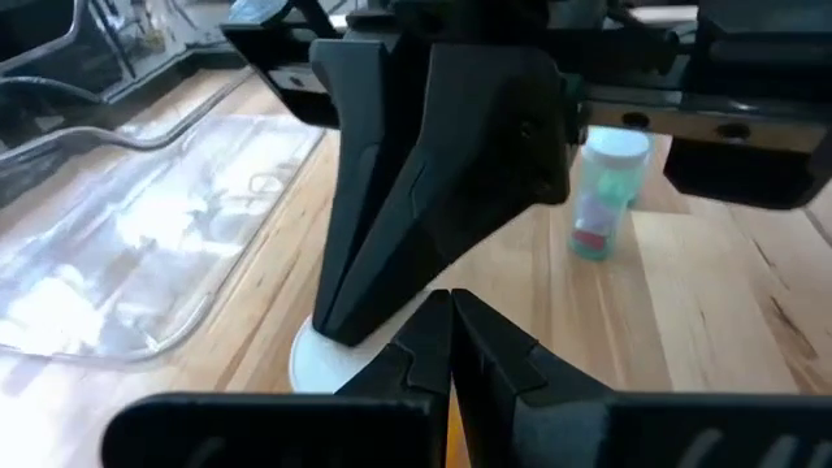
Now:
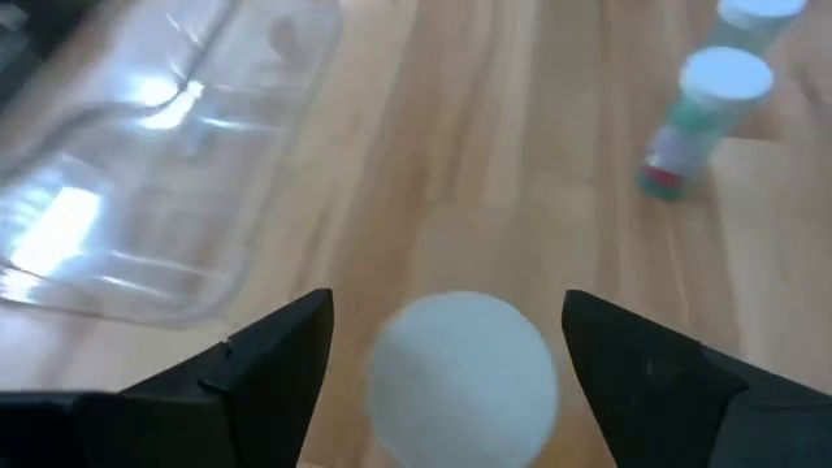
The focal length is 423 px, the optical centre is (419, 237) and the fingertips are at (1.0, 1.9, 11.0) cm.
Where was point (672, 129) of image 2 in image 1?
[588, 195]
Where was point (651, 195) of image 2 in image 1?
[582, 257]
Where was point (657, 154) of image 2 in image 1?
[580, 218]
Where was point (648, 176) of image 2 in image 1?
[576, 239]
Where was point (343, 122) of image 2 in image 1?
[316, 200]
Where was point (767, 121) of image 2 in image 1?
[666, 200]
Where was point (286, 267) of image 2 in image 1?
[246, 308]
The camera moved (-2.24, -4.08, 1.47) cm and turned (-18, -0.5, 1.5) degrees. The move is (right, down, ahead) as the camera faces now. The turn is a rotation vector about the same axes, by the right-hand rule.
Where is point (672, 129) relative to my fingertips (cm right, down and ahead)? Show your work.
Match in image 1: (588, 195)
Lens distortion: small
Without the rotation = (588, 195) rotated by (18, 0.5, -1.5) degrees = (604, 46)
Disparity in y = 46 - 129 = -83 px
Pixels from centre = 46 - 237 = -191 px
Depth = (focal length · move down - pixels from centre · move ahead) / disparity = (423 · (-4.08) - (-191) · 1.47) / (-83) = (-1725.84 - (-280.77)) / (-83) = -1445.07 / (-83) = 17.4 cm
Right of the camera = (x - centre x) · depth / focal length = (672 - 419) · 17.4 / 423 = 10.4 cm
Down from the camera = (y - centre y) · depth / focal length = (129 - 237) · 17.4 / 423 = -4.4 cm
From the fingertips = (right, down, depth) - fingertips = (10.4, -4.4, 17.4) - (1.0, 1.9, 11.0) = (9.4, -6.3, 6.4) cm
If I closed now, would that point be between the fingertips? no
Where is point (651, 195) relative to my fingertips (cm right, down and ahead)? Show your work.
Match in image 1: (582, 257)
Lens distortion: small
Without the rotation = (582, 257) rotated by (18, 0.5, -1.5) degrees = (591, 117)
Disparity in y = 117 - 195 = -78 px
Pixels from centre = 117 - 237 = -120 px
Depth = (focal length · move down - pixels from centre · move ahead) / disparity = (423 · (-4.08) - (-120) · 1.47) / (-78) = (-1725.84 - (-176.4)) / (-78) = -1549.44 / (-78) = 19.9 cm
Right of the camera ≈ 11.1 cm
Down from the camera ≈ -2.0 cm
From the fingertips = (right, down, depth) - fingertips = (11.1, -2.0, 19.9) - (1.0, 1.9, 11.0) = (10.1, -3.9, 8.9) cm
If I closed now, would that point be between the fingertips? no
